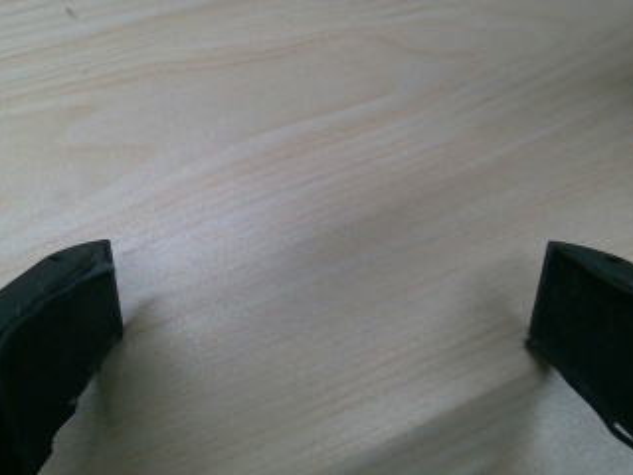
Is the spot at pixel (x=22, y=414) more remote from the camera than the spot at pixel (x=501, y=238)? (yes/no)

No.

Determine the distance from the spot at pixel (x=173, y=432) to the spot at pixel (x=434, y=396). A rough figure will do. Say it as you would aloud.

Six centimetres.

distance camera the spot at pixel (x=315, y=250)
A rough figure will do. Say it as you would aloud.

Eleven centimetres.

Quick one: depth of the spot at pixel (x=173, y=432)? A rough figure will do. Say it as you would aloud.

Nine centimetres.

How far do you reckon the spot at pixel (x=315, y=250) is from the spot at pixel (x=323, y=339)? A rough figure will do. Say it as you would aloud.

Two centimetres.

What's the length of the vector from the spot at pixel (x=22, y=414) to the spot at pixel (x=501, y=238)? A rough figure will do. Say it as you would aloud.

Eleven centimetres.

